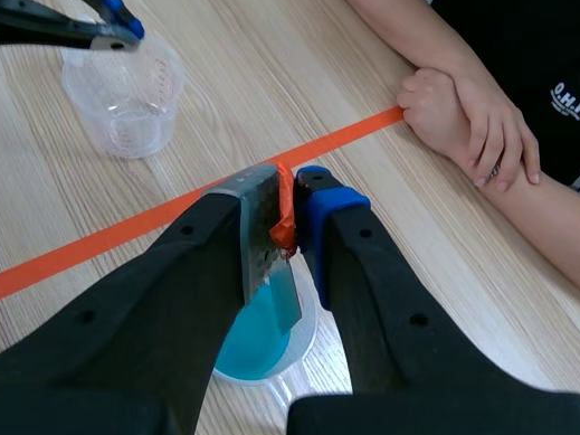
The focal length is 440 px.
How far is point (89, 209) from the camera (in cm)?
38.4
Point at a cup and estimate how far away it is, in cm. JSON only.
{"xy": [125, 95], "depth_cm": 44.2}
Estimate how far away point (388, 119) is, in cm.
55.1
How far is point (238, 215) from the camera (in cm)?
10.1
